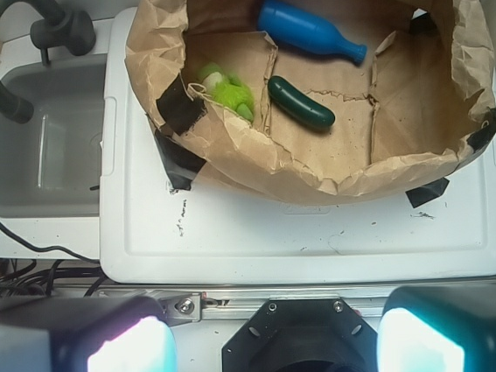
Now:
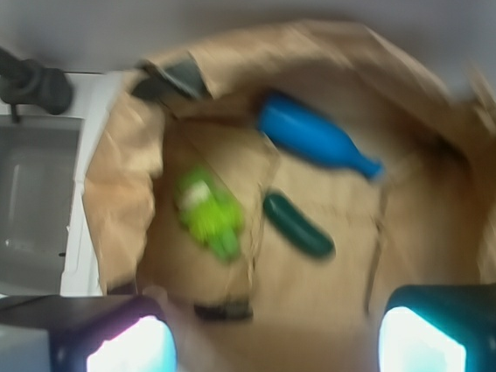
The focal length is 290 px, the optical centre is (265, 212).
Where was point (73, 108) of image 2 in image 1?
[97, 48]
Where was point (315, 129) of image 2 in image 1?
[304, 20]
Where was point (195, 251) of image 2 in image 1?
hidden
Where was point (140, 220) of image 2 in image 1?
[175, 60]
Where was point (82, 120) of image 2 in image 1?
[107, 54]
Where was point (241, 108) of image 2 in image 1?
[241, 17]
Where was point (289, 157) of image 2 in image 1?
[286, 53]
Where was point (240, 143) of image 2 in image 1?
[243, 46]
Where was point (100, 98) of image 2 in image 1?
[119, 32]
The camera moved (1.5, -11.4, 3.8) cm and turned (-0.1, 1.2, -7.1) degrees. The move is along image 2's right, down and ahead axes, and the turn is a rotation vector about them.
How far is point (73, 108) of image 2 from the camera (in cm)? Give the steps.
Same point in image 1: (97, 48)
Lens distortion: too large to triangulate
Depth by eye ~ 28.1 cm
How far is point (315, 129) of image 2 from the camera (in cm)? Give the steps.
Same point in image 1: (304, 20)
Lens distortion: too large to triangulate
Depth by eye ~ 23.4 cm
